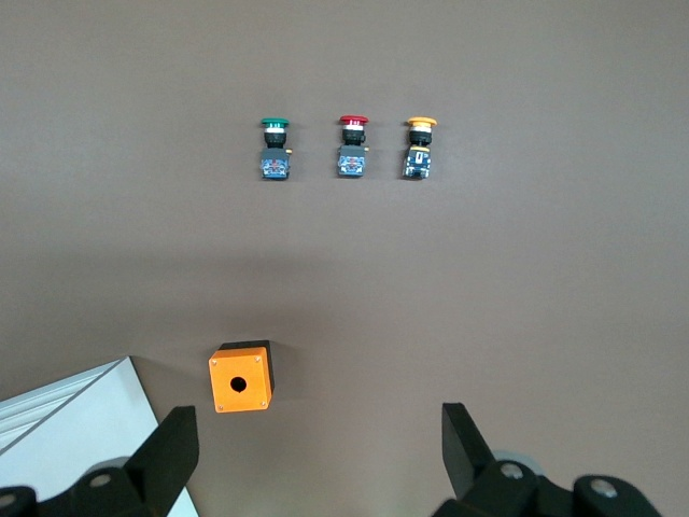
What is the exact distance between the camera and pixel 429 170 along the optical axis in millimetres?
580

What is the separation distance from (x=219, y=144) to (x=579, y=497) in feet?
1.879

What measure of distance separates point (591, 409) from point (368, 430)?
344mm

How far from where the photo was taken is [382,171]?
1.903 feet

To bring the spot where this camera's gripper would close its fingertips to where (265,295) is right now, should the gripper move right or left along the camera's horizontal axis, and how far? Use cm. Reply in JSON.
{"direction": "left", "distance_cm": 10.8}

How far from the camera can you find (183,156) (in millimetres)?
576

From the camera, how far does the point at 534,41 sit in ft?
1.813

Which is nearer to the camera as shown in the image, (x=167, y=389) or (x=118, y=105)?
(x=118, y=105)

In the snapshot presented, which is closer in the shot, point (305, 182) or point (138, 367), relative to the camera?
point (305, 182)

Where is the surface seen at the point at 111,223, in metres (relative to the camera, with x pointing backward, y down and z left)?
(-0.589, -0.052, 0.335)

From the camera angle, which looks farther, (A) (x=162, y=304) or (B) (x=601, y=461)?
(B) (x=601, y=461)

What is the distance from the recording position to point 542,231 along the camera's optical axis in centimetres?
59.3

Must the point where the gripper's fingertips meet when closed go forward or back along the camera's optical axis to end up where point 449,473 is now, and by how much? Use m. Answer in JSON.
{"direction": "back", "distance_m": 0.027}

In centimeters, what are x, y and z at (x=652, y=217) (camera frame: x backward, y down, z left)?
(-59.0, -6.2, -43.8)

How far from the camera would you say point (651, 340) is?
618 millimetres

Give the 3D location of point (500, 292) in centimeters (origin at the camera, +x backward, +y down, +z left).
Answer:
(-60.6, 4.7, -22.3)

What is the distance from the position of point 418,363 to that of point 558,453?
0.270 meters

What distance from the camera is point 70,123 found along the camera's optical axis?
56.8 cm

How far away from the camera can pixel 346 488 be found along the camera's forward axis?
25.81 inches

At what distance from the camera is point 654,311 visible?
2.006 feet

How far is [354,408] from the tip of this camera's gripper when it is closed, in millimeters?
499

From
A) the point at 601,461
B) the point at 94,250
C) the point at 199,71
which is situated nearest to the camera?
the point at 199,71

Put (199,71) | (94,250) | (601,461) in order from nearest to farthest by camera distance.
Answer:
(199,71) → (94,250) → (601,461)

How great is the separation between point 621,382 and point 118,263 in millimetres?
770

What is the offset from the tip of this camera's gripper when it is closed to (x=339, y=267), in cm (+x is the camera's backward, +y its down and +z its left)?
(-43.7, -4.9, 0.0)

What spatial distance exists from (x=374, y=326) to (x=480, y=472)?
0.504 metres

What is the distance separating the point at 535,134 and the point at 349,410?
1.584ft
